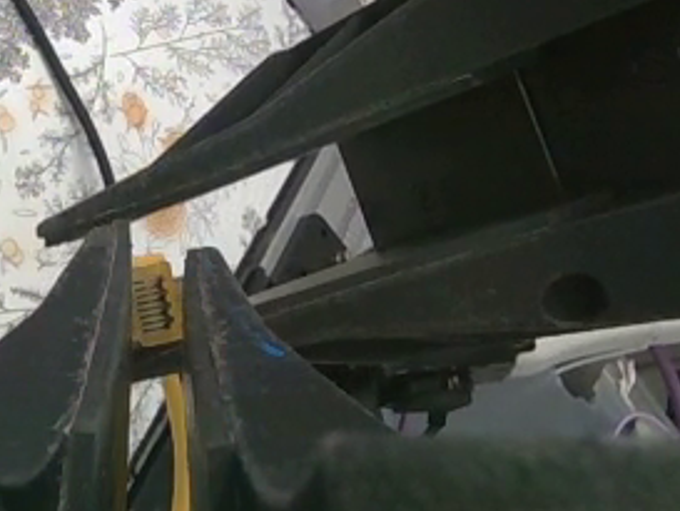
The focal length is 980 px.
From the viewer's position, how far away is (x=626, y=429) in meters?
0.865

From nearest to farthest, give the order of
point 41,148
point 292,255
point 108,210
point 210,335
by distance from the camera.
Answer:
point 210,335, point 108,210, point 41,148, point 292,255

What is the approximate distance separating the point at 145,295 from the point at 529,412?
66.3cm

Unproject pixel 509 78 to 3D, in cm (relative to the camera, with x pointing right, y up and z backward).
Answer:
(3.0, 3.2, -18.1)

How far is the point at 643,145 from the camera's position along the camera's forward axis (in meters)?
0.171

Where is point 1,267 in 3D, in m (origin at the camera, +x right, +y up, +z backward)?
(-0.158, -0.007, -0.444)

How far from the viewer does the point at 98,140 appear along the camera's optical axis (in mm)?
501

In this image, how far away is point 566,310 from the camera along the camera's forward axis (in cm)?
16.5

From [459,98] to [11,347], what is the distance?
4.53 inches

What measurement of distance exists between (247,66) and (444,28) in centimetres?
49.3

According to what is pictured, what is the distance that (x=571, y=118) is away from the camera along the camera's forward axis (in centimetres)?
17.7

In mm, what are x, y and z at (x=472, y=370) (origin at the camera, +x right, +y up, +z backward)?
(60, -53, -487)

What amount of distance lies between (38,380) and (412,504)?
2.40 inches

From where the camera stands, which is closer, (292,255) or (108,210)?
(108,210)

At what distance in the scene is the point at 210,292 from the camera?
0.384 ft

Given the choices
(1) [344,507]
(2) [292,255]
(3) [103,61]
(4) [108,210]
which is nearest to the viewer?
(1) [344,507]

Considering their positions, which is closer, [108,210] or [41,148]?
[108,210]

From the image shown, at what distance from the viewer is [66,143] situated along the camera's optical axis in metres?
0.495

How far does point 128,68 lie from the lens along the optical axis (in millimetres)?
548

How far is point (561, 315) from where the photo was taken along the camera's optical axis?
0.165 metres

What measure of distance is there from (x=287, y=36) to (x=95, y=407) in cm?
62.3

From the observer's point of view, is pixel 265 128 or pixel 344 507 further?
pixel 265 128

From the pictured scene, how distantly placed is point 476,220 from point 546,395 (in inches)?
25.59
